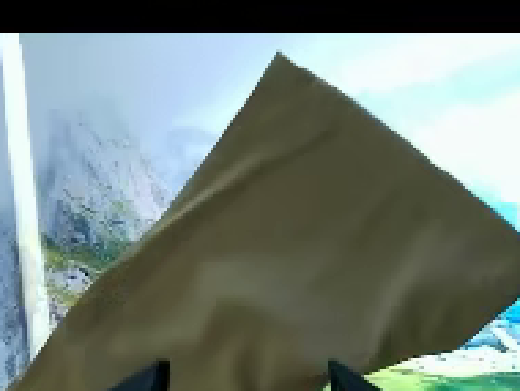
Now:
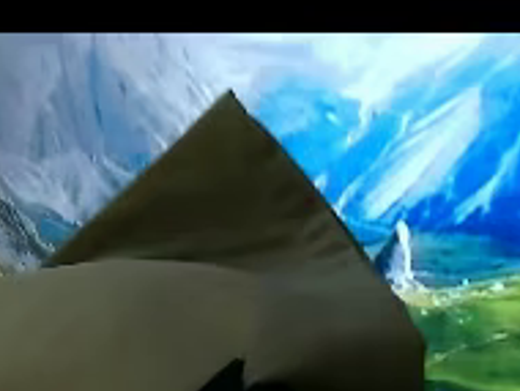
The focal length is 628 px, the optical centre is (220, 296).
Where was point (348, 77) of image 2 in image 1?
[510, 190]
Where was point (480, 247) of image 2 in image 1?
out of view
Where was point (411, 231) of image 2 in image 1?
out of view
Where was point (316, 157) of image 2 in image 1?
hidden
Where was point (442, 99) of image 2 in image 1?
out of view
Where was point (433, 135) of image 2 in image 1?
out of view
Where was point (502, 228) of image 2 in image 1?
out of view
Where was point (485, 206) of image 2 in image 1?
out of view
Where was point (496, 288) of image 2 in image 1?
out of view
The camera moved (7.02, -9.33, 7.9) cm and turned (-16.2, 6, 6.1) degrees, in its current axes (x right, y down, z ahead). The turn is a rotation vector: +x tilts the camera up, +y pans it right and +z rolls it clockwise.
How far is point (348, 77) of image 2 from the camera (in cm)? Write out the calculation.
Same point in image 1: (510, 190)
Lens distortion: small
With the camera's turn undone = (510, 190) rotated by (16.2, -6, -6.1) degrees = (434, -28)
Shift in y = -28 − 77 = -105 px
Pixels from centre = -28 − 296 = -324 px
Depth = (focal length × move down − pixels from centre × move ahead) / shift = (628 × (-9.33) − (-324) × 7.9) / (-105) = (-5859.24 − (-2559.6)) / (-105) = -3299.64 / (-105) = 31.4 cm
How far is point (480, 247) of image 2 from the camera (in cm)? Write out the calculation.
Same point in image 1: out of view, so can't triangulate
Estimated depth ≈ 30.1 cm
